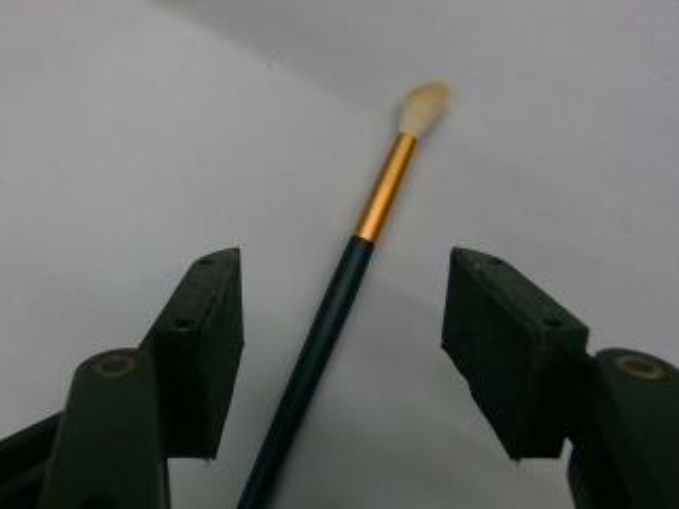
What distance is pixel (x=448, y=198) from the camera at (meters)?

Maybe 0.14m.

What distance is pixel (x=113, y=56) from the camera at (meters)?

Maybe 0.14m.

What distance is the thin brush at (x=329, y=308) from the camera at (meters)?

Maybe 0.13m.

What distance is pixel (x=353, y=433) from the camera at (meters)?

Maybe 0.12m.

